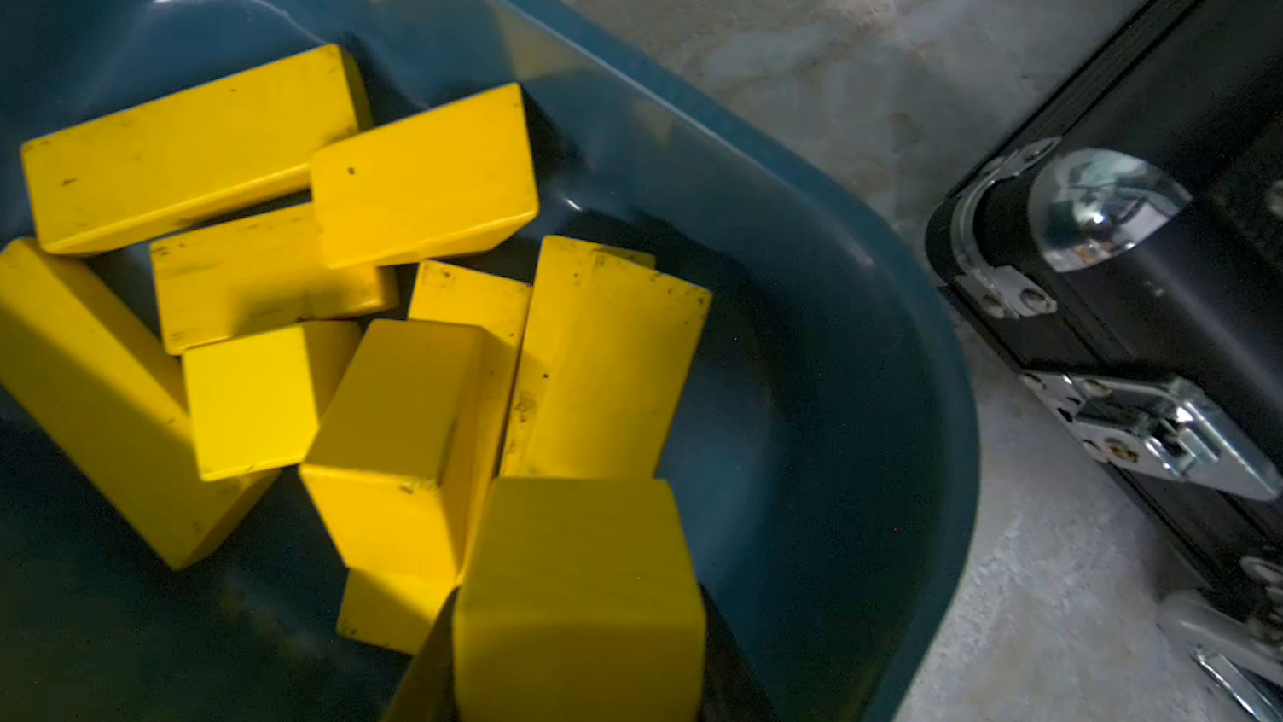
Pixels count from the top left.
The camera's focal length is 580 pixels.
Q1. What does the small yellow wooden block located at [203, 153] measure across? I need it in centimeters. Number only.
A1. 3.1

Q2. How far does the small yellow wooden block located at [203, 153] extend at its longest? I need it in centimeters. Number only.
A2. 9.1

